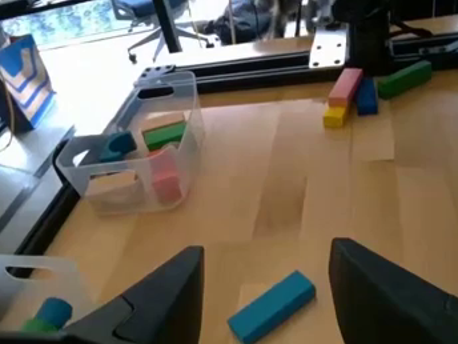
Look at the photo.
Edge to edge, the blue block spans 2.8 cm.
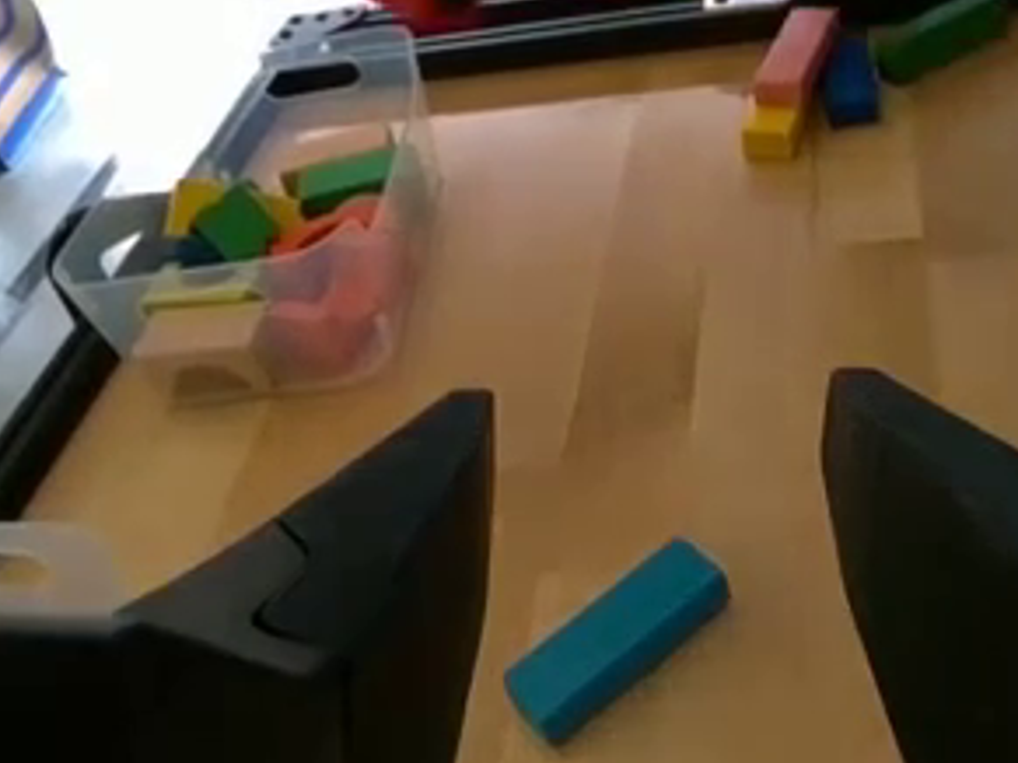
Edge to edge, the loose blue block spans 2.8 cm.
